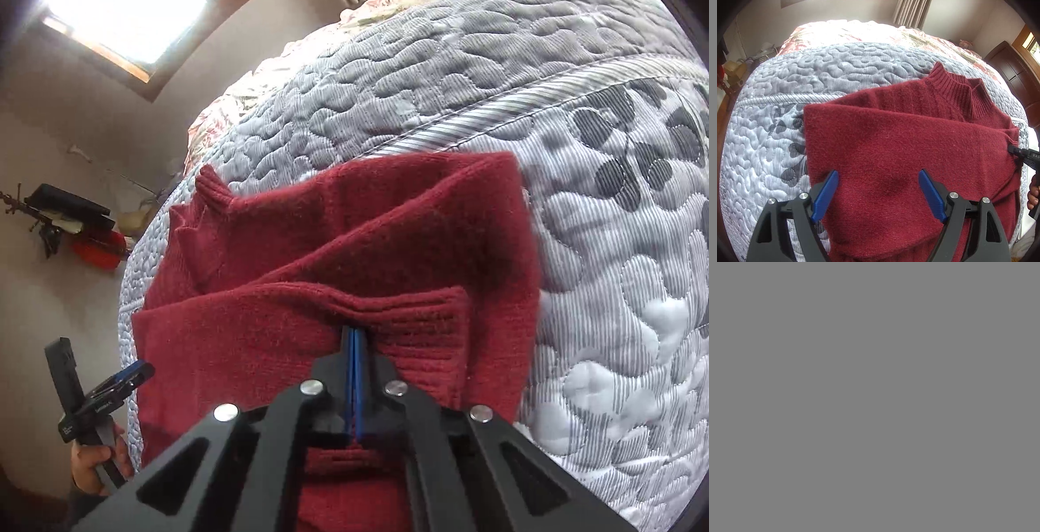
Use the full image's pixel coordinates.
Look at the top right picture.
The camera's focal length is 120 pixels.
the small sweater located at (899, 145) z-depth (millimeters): 138
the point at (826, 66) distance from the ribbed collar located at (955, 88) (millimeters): 214
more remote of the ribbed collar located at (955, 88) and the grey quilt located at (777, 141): ribbed collar
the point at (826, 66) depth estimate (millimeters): 161
